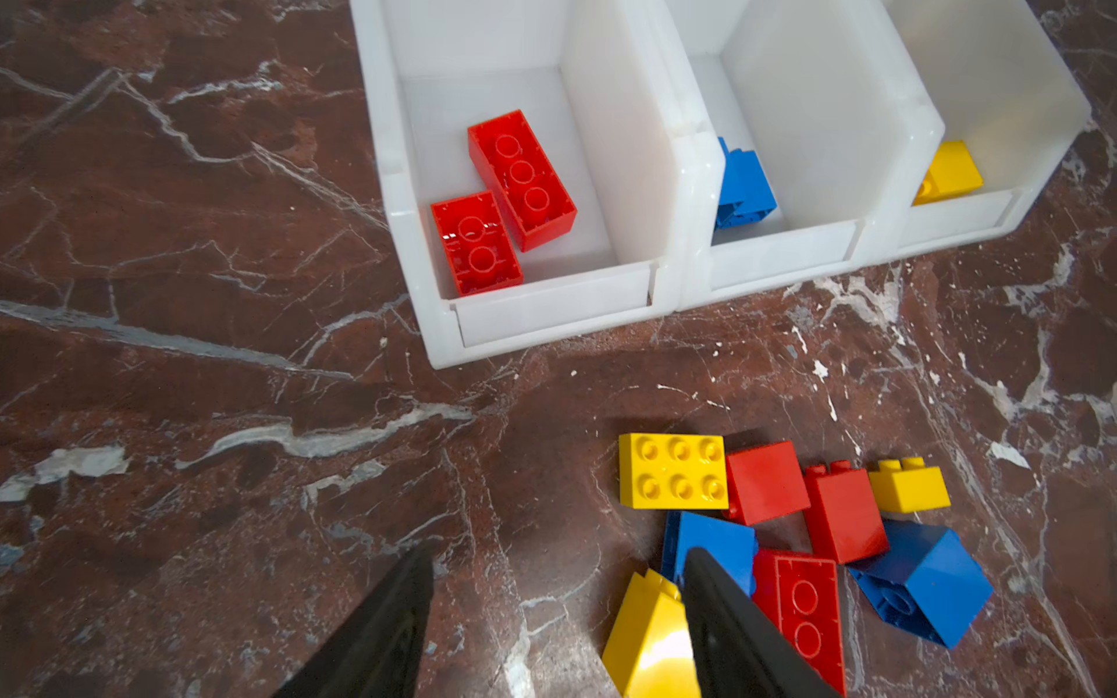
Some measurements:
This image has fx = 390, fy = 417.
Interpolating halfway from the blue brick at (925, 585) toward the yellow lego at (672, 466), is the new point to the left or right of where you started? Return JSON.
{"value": "left"}
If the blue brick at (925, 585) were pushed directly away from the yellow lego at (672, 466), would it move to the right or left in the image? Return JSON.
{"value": "right"}
